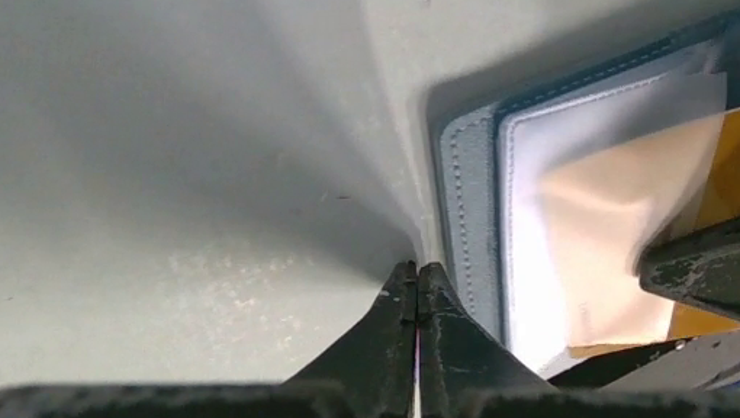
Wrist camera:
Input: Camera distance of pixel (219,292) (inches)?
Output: I'd say 5.3 in.
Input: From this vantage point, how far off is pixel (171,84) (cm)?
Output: Looks like 10.3 cm.
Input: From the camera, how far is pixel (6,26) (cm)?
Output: Pixel (6,26) sits about 9.0 cm away.
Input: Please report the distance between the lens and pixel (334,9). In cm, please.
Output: I'd estimate 10.5 cm.
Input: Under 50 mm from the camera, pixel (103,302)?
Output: No
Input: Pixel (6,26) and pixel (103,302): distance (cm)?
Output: It comes to 5.5 cm.
